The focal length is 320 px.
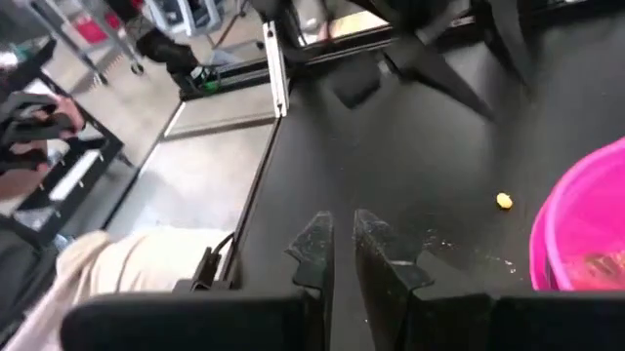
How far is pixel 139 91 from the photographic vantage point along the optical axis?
331.8 centimetres

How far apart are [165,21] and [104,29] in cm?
150.8

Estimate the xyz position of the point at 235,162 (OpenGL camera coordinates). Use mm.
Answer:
(-458, 66, -1930)

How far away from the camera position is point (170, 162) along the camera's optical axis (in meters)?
2.22

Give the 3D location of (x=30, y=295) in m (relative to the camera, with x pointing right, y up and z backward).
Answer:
(-0.480, -0.211, -0.539)

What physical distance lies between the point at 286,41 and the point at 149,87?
3.24 meters

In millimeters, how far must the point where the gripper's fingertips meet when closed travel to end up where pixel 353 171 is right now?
282

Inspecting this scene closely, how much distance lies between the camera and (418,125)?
39.5 centimetres

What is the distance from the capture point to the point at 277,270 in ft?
0.21

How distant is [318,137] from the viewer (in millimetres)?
451

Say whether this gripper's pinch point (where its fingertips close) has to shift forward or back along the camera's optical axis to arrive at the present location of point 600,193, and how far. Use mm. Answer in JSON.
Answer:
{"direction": "forward", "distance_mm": 82}

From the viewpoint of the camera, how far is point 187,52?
2.067 feet

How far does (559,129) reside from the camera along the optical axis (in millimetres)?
322

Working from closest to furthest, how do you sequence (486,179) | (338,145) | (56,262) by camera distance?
1. (486,179)
2. (338,145)
3. (56,262)

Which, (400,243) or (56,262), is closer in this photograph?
(400,243)

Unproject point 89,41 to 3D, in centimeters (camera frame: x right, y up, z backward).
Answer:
(-239.1, 142.0, -338.5)

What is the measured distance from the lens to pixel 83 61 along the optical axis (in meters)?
3.57

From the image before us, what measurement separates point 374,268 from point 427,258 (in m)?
0.01

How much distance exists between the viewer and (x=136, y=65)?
3.64m

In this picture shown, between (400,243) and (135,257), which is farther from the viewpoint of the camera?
(135,257)

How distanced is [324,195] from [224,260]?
14.1cm

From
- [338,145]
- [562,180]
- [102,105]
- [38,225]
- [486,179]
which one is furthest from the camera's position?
[102,105]

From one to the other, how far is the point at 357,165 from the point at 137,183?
221.0 centimetres

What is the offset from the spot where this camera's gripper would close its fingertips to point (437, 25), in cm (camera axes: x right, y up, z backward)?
(7.5, 11.9, -10.5)

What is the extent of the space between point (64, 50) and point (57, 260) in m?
4.13

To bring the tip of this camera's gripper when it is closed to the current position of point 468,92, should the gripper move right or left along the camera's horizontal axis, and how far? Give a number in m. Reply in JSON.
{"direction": "right", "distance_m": 0.100}
